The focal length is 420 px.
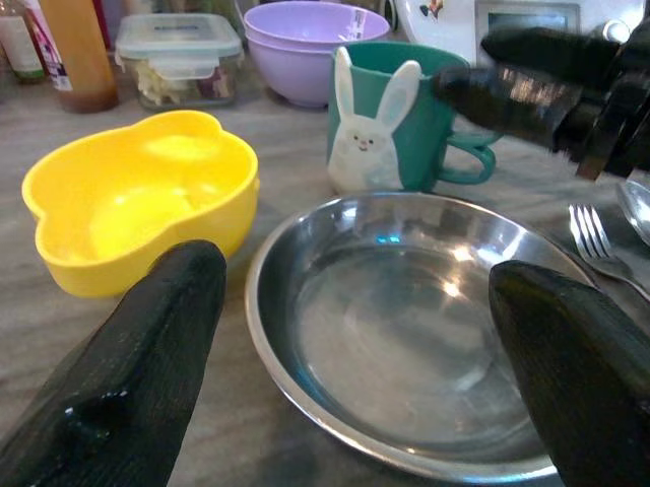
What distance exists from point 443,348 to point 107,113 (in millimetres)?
378

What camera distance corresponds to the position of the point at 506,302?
3.58 inches

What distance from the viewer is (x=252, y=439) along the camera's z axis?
155mm

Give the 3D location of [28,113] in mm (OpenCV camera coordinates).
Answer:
(-283, -119, 383)

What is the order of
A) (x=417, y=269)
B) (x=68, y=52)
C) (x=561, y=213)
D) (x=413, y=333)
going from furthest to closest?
(x=68, y=52)
(x=561, y=213)
(x=417, y=269)
(x=413, y=333)

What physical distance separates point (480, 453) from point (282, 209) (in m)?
0.183

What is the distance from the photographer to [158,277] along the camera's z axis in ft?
0.250

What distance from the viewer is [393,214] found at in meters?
0.236

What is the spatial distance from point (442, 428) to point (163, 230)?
13.3 centimetres

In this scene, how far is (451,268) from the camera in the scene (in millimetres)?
223

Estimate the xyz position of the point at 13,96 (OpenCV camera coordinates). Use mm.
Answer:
(-318, -144, 410)

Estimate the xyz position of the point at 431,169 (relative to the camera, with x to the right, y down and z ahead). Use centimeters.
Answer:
(6.2, -4.3, 25.0)

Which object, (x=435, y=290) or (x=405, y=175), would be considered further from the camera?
(x=405, y=175)

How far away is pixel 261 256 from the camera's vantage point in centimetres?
19.1

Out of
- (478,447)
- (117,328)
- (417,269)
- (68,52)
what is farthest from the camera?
(68,52)

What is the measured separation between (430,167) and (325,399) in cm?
15.2

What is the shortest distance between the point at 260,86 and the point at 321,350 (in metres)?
0.368

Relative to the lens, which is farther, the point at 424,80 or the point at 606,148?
the point at 424,80

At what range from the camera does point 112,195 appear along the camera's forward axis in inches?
9.21

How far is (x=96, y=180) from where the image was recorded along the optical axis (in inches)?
8.91

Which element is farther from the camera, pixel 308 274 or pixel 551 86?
pixel 308 274

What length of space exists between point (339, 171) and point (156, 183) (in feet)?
0.370

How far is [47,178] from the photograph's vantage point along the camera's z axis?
19.7 cm
